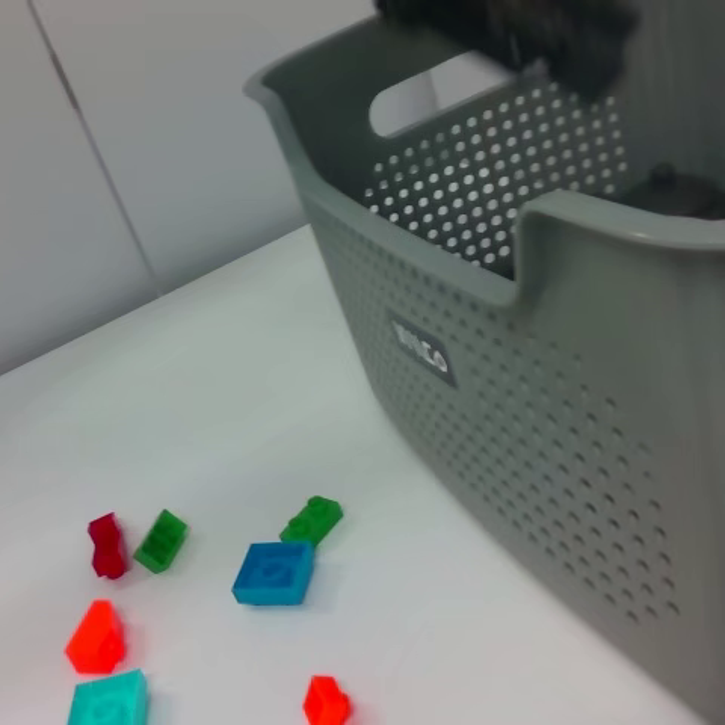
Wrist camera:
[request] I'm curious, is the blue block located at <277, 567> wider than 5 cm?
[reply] Nope.
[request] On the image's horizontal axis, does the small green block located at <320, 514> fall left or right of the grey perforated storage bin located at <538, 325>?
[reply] Left.
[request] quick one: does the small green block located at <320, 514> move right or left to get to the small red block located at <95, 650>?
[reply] Left.
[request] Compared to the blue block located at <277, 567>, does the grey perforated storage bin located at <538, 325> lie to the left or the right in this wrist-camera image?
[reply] Right.
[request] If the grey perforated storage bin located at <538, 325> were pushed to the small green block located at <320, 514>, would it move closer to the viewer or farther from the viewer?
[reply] Farther.
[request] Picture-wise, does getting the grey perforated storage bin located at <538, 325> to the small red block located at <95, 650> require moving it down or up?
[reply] Down.
